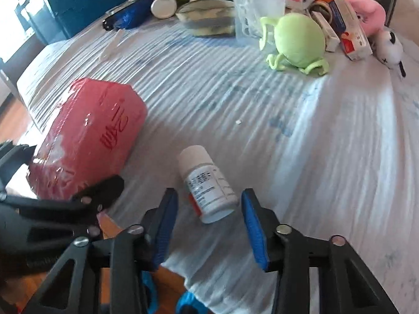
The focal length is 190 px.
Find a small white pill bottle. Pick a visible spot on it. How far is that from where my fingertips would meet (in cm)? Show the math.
Where the fingertips would meet: at (211, 195), depth ≈ 12.9 cm
Small white pill bottle: at (207, 183), depth ≈ 10.8 cm
Ahead = object depth − fingertip depth = 10.8 − 12.9 = -2.1 cm
Right of the fingertips ≈ -0.3 cm
Down from the fingertips ≈ -1.3 cm
Distance = √(ahead² + right² + down²) = √((-2.1)² + (-0.3)² + (-1.3)²) = 2.5 cm
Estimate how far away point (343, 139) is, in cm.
14.2
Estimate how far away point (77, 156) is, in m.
0.105
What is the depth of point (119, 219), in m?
0.129
